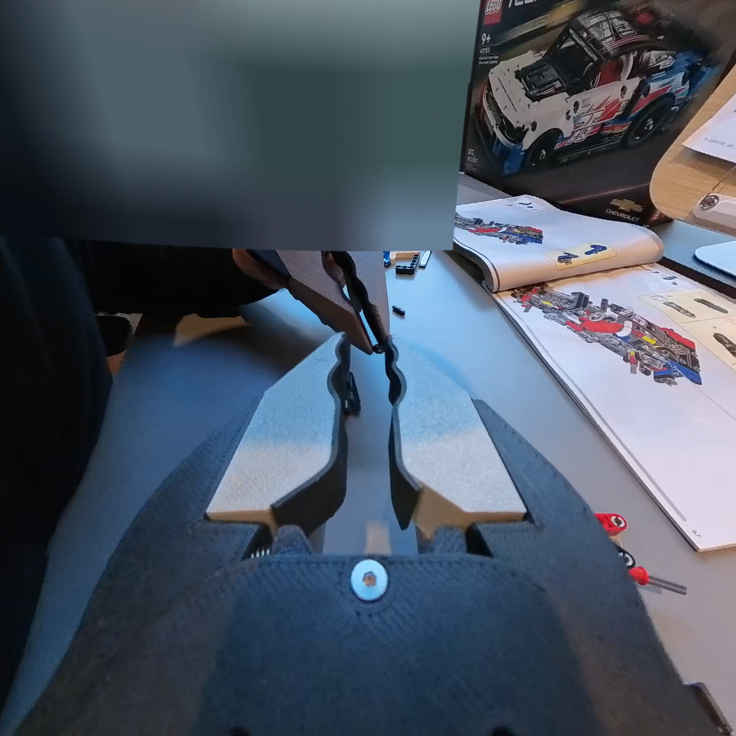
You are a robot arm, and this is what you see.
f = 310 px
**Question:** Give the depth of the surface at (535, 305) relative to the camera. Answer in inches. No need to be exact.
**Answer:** 12 inches, roughly.

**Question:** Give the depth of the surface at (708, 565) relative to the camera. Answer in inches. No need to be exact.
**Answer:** 6 inches, roughly.

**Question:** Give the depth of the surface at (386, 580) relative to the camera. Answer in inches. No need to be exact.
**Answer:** 2 inches, roughly.

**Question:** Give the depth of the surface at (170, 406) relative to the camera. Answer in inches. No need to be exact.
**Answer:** 10 inches, roughly.

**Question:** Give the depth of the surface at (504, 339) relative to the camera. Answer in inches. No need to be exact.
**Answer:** 11 inches, roughly.

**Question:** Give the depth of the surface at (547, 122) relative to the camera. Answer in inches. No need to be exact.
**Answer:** 19 inches, roughly.

